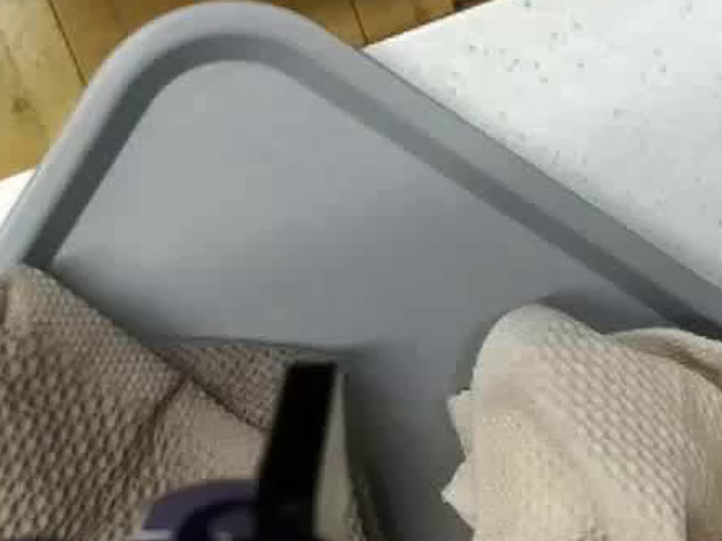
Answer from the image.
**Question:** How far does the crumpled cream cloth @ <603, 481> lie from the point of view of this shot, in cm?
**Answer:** 38.4 centimeters

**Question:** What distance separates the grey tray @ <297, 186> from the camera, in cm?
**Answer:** 43.9 centimeters

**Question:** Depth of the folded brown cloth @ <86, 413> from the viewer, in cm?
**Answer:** 40.3 centimeters

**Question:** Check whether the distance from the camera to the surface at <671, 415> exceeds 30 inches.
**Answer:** no

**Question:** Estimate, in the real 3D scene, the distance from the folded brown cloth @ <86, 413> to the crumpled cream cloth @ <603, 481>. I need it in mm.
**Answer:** 171 millimeters

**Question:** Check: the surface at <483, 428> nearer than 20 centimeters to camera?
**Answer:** no

